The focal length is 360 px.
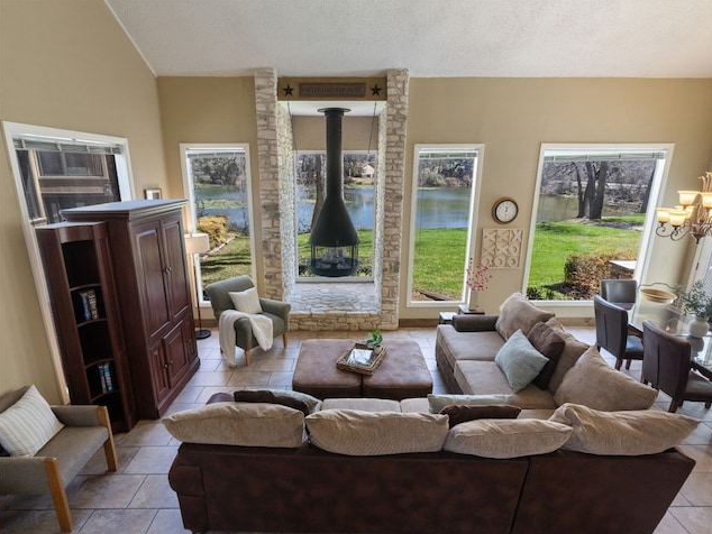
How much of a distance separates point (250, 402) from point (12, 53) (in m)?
3.13

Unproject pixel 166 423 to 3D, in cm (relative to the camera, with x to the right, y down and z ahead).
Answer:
(-110, 91, 211)

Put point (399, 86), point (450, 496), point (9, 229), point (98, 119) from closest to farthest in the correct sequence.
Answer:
point (450, 496) → point (9, 229) → point (98, 119) → point (399, 86)

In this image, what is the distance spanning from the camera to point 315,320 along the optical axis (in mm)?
5573

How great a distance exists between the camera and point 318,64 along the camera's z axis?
4664 mm

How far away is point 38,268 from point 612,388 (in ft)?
14.7

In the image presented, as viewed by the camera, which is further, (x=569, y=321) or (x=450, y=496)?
(x=569, y=321)

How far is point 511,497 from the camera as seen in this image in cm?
217

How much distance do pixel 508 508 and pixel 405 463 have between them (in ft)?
2.38

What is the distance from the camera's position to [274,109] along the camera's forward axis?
484cm

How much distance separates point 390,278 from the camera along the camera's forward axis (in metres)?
5.43

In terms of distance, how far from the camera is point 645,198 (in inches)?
217

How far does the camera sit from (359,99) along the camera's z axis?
4.94 m

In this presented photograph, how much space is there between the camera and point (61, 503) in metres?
2.37

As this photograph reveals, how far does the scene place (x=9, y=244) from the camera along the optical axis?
272 cm

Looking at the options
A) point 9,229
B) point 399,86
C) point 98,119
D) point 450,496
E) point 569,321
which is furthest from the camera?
point 569,321

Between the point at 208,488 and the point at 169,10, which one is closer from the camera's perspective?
the point at 208,488

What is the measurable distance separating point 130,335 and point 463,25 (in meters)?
4.75

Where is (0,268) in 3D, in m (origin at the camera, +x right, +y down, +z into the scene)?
(-2.60, 0.01, 2.65)

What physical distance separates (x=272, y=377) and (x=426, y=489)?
2.54m

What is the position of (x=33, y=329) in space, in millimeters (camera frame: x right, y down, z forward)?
(-2619, 505, 2941)

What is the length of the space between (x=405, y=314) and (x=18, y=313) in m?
4.53

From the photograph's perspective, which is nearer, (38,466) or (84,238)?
(38,466)
